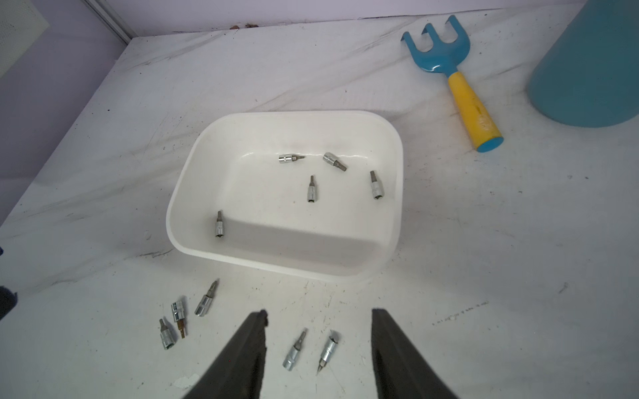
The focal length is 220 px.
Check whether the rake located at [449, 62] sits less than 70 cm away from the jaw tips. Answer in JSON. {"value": true}
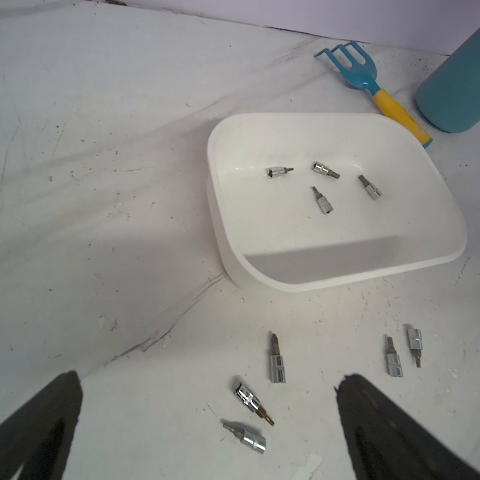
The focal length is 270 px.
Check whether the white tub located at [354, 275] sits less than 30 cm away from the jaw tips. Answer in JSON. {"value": true}
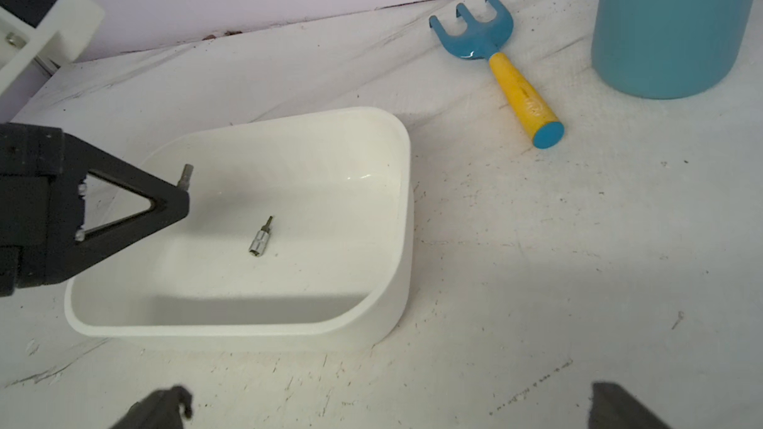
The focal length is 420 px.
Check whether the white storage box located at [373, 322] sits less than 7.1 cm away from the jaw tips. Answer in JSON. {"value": false}
